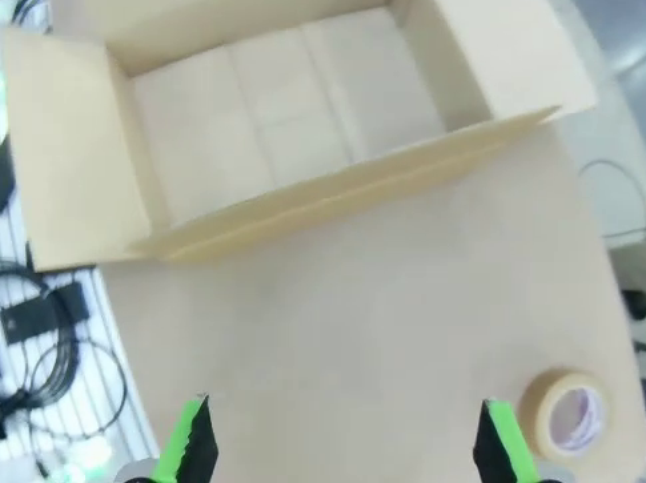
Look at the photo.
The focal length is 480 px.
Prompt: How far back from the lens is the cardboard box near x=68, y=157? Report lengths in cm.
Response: Close to 36.5 cm.

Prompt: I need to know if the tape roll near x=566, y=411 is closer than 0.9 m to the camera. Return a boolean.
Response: true

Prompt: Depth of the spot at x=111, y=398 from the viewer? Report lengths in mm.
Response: About 625 mm.

